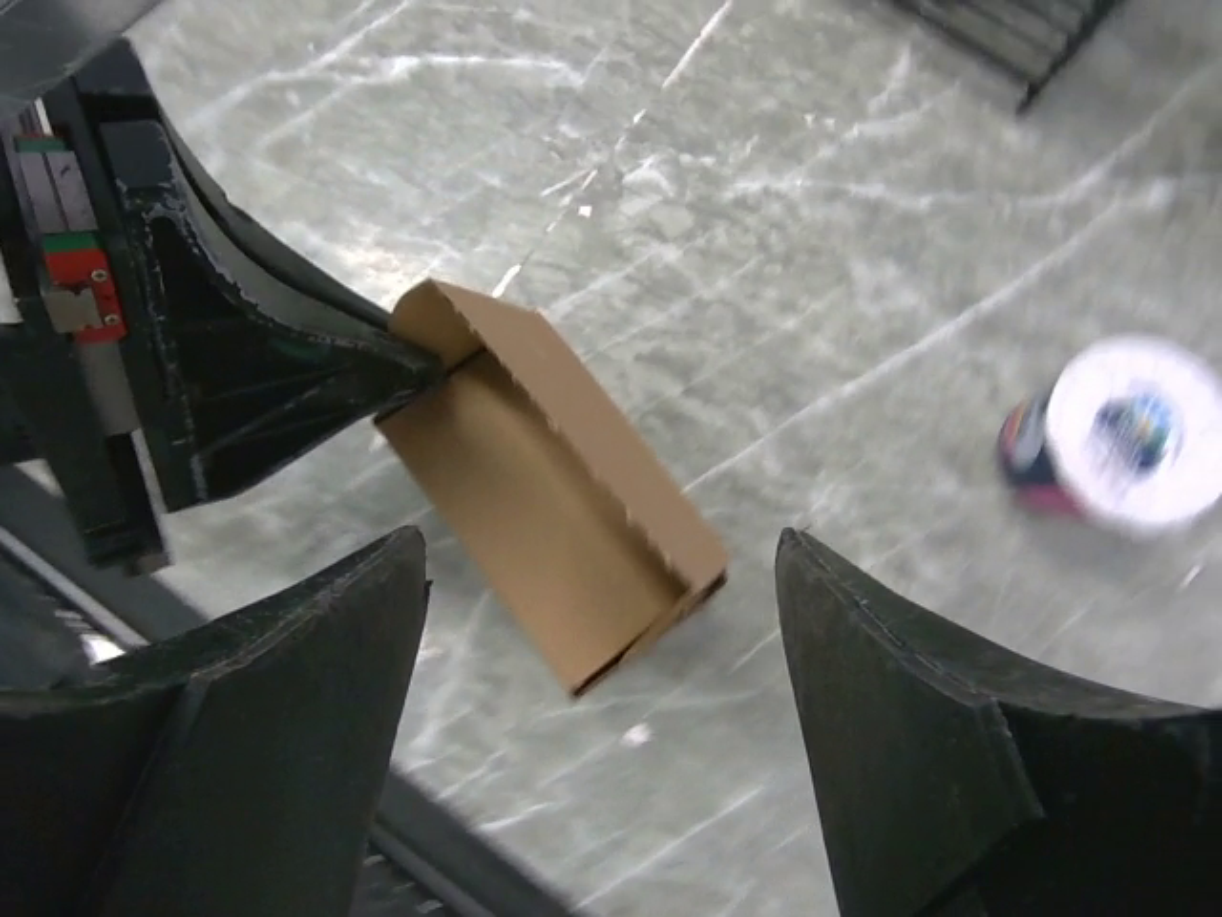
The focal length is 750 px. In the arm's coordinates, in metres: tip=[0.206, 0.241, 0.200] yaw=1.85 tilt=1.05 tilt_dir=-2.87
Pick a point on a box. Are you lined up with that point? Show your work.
Box: at (587, 539)
Spot straight below the gripper: (610, 560)
Gap right in the picture: about -0.007 m
Gap up in the picture: about 0.007 m
Picture right, in the arm's axes = (cos(yaw), sin(yaw)) = (cos(1.85), sin(1.85)) = (-0.276, 0.961)
Picture up, in the arm's axes = (-sin(yaw), cos(yaw)) = (-0.961, -0.276)
Move = gap right * picture right + gap up * picture up = -0.007 * (-0.276, 0.961) + 0.007 * (-0.961, -0.276) = (-0.005, -0.009) m
Goal = tip + move = (0.206, 0.241) + (-0.005, -0.009) = (0.201, 0.232) m
Distance to move = sqrt((-0.005)^2 + (-0.009)^2) = 0.010 m
Lined up (within 0.02 m)? 0.010 < 0.02, so yes
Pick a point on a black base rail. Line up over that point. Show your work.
Black base rail: at (1024, 39)
Spot straight below the gripper: (610, 560)
Gap right in the picture: about 0.207 m
Gap up in the picture: about 0.266 m
Picture right, in the arm's axes = (cos(yaw), sin(yaw)) = (cos(1.85), sin(1.85)) = (-0.276, 0.961)
Picture up, in the arm's axes = (-sin(yaw), cos(yaw)) = (-0.961, -0.276)
Move = gap right * picture right + gap up * picture up = 0.207 * (-0.276, 0.961) + 0.266 * (-0.961, -0.276) = (-0.313, 0.126) m
Goal = tip + move = (0.206, 0.241) + (-0.313, 0.126) = (-0.107, 0.367) m
Distance to move = sqrt((-0.313)^2 + 0.126^2) = 0.337 m
Lined up to begin with (within 0.02 m)? 0.337 >= 0.02, so no
